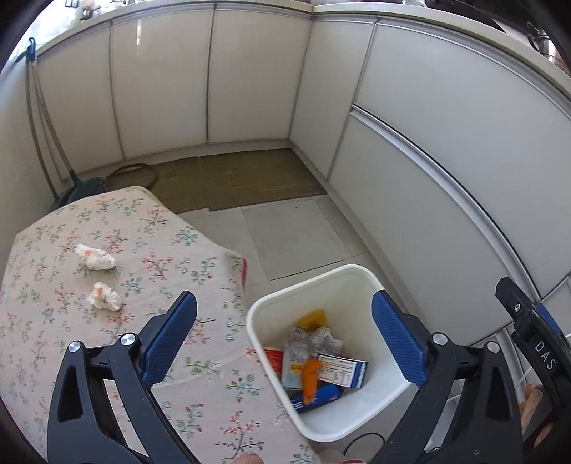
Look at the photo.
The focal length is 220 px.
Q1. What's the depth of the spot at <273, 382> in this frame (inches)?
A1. 9 inches.

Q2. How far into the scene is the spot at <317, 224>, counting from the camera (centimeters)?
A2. 78 centimeters.

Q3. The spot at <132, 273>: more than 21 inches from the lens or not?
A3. No.

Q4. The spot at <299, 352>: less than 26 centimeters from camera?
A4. No.

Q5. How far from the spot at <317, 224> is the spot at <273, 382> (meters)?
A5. 0.62 meters.

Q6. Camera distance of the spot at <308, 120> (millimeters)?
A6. 833 millimeters.

